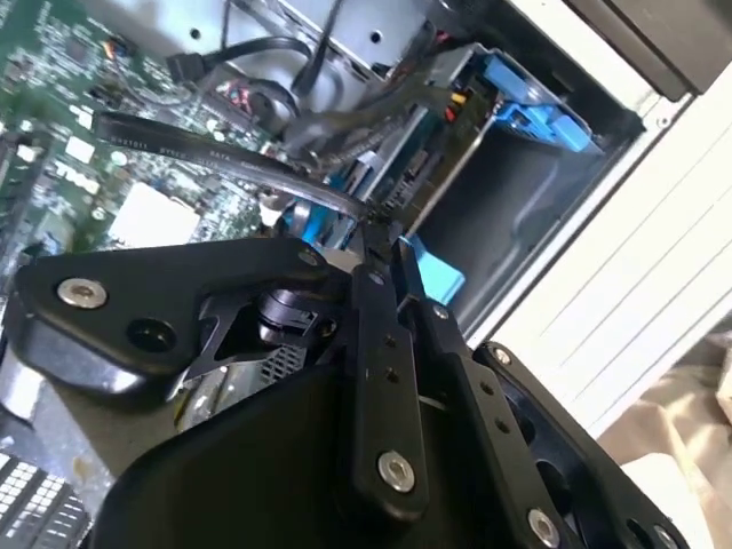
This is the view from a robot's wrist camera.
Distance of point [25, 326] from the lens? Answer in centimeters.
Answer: 6 cm
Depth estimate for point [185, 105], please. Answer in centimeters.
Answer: 28 cm
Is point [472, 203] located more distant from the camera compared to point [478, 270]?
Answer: yes
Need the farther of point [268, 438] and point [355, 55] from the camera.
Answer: point [355, 55]
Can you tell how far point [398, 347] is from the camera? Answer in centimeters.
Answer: 9 cm
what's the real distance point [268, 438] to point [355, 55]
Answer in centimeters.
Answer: 19 cm
